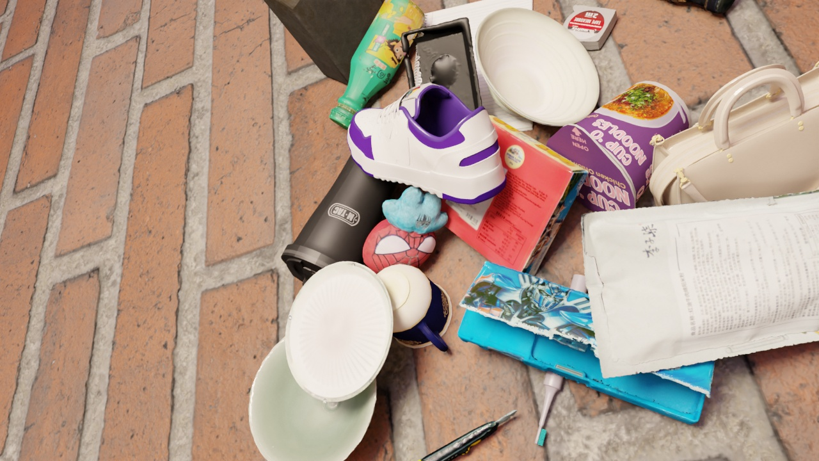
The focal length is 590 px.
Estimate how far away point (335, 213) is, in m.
0.727
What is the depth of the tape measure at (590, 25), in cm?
79.3
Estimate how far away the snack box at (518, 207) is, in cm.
68.7
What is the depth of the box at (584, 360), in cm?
58.5
